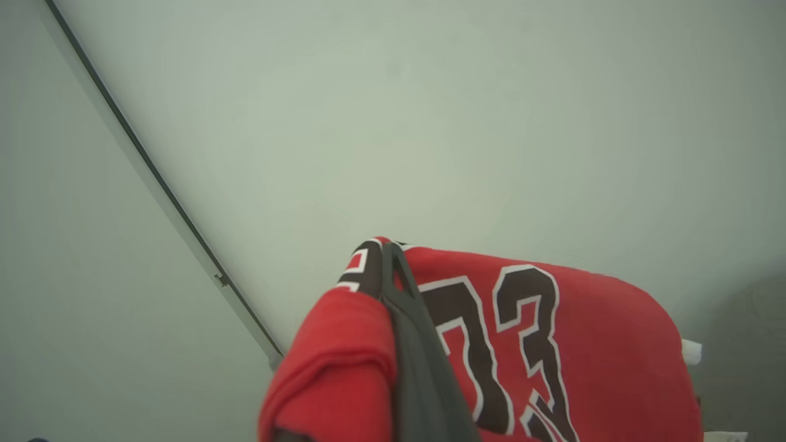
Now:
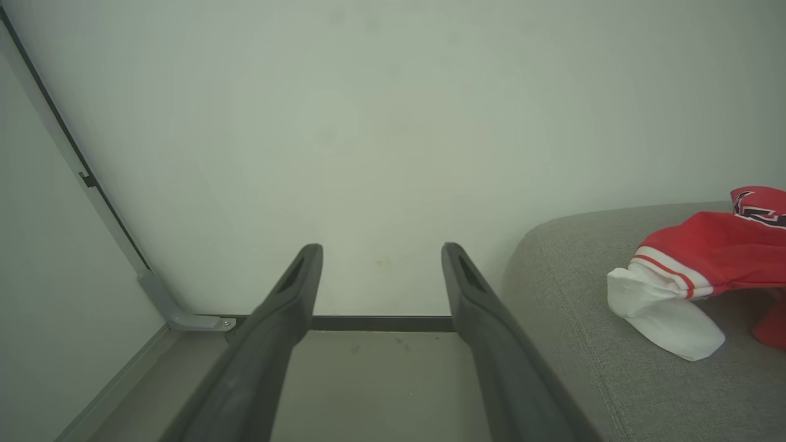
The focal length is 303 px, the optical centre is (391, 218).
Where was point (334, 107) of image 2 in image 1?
[436, 187]
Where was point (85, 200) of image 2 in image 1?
[221, 299]
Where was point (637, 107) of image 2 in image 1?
out of view
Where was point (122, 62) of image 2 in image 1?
[238, 178]
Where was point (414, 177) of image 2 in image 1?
[543, 250]
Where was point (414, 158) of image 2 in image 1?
[540, 229]
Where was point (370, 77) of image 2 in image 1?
[473, 150]
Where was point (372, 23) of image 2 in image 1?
[468, 93]
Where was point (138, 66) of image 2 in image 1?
[251, 179]
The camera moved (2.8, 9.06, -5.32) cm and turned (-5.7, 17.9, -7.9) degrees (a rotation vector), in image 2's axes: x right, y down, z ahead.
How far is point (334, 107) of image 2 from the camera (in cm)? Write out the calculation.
Match in image 1: (436, 187)
Lens distortion: small
Corrected for the turn = (436, 187) rotated by (5.7, -17.9, 7.9) degrees = (347, 156)
Disparity in y = 156 − 107 = 49 px
Pixels from centre = 156 − 218 = -62 px
Depth = (focal length × move down − pixels from centre × move ahead) / disparity = (303 × 9.06 − (-62) × (-5.32)) / 49 = (2745.18 − 329.84) / 49 = 2415.34 / 49 = 49.3 cm
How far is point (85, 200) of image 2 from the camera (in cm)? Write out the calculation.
Match in image 1: (221, 299)
Lens distortion: too large to triangulate
Depth ≈ 61.0 cm
